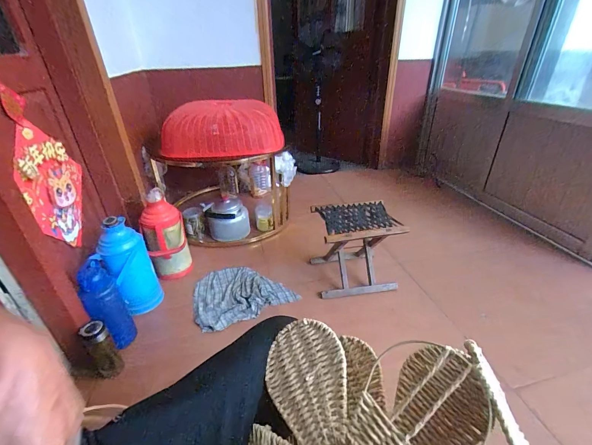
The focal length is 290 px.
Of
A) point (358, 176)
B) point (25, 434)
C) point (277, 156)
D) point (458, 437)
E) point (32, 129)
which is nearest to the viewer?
point (25, 434)

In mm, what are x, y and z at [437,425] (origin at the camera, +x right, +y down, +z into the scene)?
(176, 251, 359)

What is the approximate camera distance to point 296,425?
340 millimetres

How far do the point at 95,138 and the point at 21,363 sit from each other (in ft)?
3.65

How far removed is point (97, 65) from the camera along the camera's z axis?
1001mm

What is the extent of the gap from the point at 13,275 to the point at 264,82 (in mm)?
1371

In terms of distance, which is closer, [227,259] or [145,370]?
[145,370]

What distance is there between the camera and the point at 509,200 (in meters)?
1.70

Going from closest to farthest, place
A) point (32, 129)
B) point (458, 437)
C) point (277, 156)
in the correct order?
point (458, 437) → point (32, 129) → point (277, 156)

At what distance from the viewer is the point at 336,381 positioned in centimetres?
34.0

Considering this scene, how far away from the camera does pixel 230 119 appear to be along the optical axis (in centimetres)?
131.4

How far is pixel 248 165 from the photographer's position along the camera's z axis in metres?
1.87

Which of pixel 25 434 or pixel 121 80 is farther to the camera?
pixel 121 80

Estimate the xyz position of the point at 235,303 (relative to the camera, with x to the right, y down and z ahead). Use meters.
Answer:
(-0.234, 0.316, 1.125)

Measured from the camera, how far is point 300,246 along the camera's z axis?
148.5 centimetres

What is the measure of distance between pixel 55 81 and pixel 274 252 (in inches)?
42.29

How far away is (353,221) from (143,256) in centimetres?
80.2

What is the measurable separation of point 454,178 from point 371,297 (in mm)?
1320

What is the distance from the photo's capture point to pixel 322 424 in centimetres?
32.6

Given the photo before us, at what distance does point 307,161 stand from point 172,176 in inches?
42.96

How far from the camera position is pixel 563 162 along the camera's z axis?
4.780 feet

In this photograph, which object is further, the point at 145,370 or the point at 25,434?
the point at 145,370

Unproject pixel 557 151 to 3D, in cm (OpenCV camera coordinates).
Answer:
(132.7, -35.9, 146.6)
